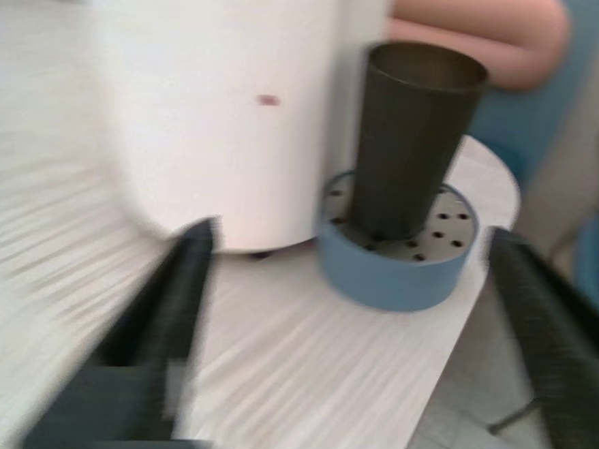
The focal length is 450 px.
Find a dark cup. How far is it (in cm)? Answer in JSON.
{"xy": [421, 140], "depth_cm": 27.1}
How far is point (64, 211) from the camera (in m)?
0.427
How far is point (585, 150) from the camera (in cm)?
120.3
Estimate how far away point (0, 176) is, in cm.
46.5
